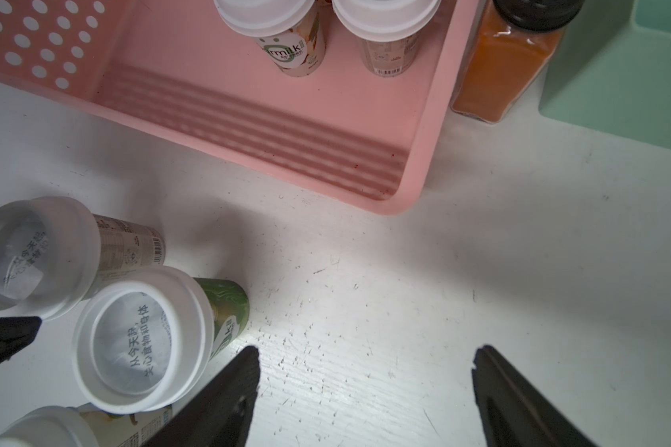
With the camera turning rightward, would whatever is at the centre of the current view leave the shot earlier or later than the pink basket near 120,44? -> Later
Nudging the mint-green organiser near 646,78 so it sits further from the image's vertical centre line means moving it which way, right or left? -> Right
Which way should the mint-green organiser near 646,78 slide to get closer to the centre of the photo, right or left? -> Left
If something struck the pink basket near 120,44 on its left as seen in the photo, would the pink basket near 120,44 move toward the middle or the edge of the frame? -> The middle
